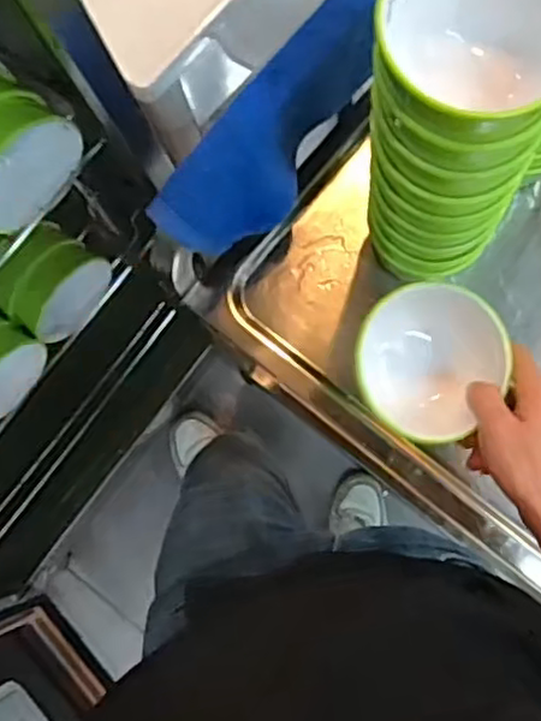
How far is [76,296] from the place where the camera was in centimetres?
86.6

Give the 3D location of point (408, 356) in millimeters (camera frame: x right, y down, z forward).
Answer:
(104, -4, 558)

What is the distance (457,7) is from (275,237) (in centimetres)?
33.2

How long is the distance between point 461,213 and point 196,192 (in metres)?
0.21

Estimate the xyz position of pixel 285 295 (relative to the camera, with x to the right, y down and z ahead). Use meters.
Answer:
(0.018, -0.063, 0.725)

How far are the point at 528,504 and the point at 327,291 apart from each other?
313 millimetres

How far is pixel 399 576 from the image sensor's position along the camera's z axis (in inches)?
20.95

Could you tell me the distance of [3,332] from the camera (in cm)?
83.1

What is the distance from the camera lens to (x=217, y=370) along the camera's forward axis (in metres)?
1.34

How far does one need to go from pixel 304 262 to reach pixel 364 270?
2.26 inches

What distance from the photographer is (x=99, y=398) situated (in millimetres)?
1103

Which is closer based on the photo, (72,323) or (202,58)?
(202,58)

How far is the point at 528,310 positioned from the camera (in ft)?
2.27

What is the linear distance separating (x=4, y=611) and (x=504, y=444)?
0.91m

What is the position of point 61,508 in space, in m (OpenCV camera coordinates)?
(-0.296, 0.217, 1.190)

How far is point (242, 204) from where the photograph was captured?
635 mm

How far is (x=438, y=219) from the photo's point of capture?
1.779ft

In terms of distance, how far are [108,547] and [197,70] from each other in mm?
895

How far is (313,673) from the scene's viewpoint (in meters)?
0.52
